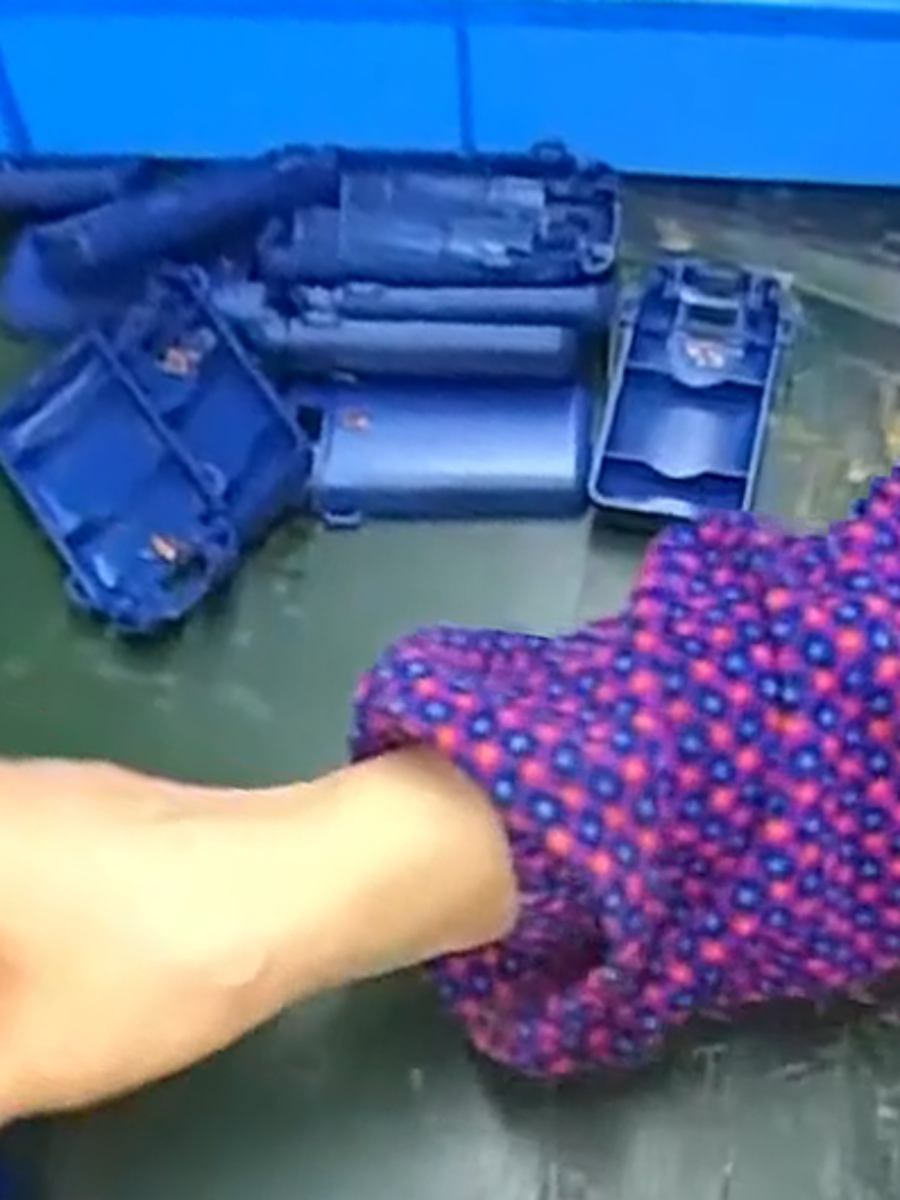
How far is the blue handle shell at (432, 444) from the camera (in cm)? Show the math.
Endpoints: (312, 455), (591, 451)
True size ≈ 8.3 cm
Apparent size = √((591 − 312)² + (455 − 451)²) = 279 px
Focal length ≈ 1610 px
Distance from the camera = focal length × true size / apparent size = 1610 × 8.3 / 279 = 47.9 cm
